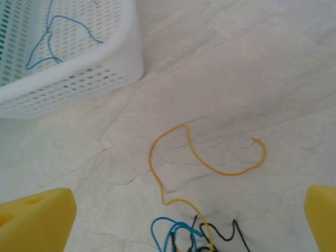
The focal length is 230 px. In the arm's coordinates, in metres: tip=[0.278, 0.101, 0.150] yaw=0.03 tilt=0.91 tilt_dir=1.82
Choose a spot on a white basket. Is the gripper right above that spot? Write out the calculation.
White basket: at (126, 58)
Where the gripper would land: (230, 207)
Offset right in the picture: about -0.082 m
Offset up in the picture: about 0.138 m
Picture right, in the arm's axes = (cos(yaw), sin(yaw)) = (cos(0.03), sin(0.03)) = (1.000, 0.030)
Picture up, in the arm's axes = (-sin(yaw), cos(yaw)) = (-0.030, 1.000)
Move = offset right * picture right + offset up * picture up = -0.082 * (1.000, 0.030) + 0.138 * (-0.030, 1.000) = (-0.086, 0.136) m
Goal = tip + move = (0.278, 0.101) + (-0.086, 0.136) = (0.192, 0.237) m
Length of the move = sqrt((-0.086)^2 + 0.136^2) = 0.161 m
Lined up (within 0.02 m)? 0.161 >= 0.02, so no
